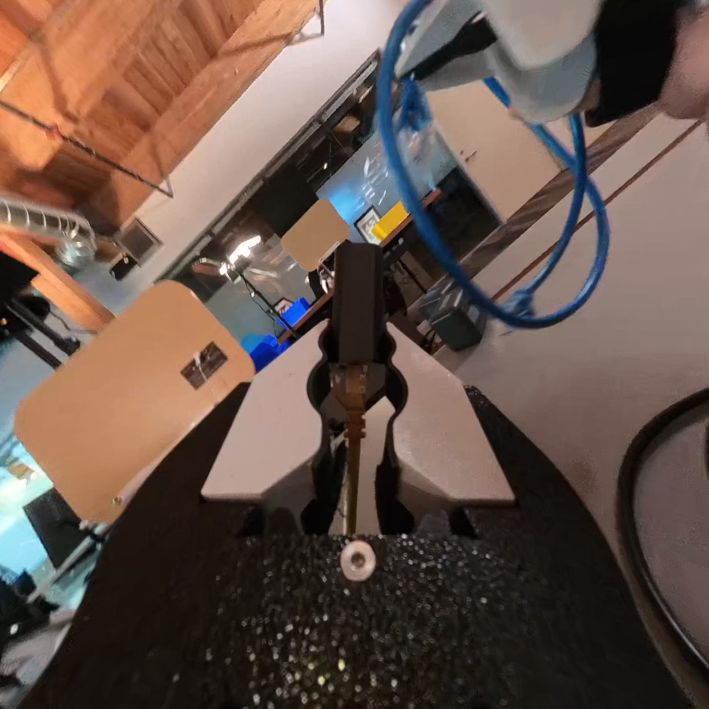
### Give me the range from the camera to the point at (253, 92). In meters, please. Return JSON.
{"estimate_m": 3.29}

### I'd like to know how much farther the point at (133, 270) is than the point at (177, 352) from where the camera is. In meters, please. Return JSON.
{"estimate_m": 3.14}

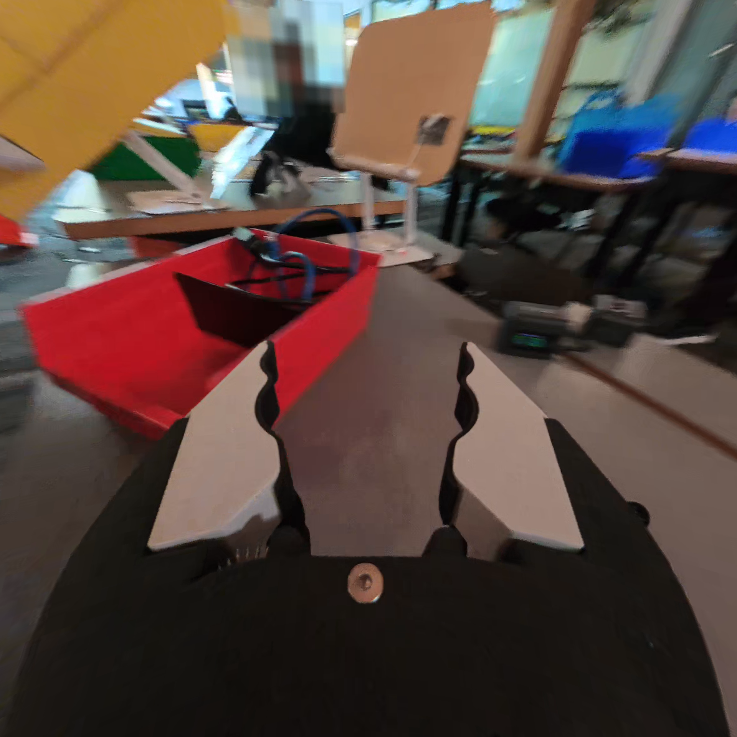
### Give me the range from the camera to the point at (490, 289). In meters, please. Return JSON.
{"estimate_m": 0.61}

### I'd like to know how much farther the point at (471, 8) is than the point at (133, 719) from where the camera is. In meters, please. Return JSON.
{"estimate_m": 0.41}

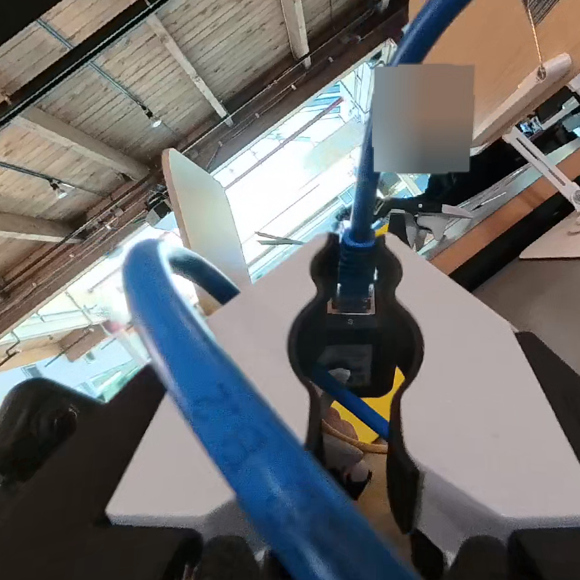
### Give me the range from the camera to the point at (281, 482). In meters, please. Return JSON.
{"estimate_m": 0.05}

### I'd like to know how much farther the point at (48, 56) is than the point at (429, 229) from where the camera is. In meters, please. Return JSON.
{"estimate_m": 3.11}

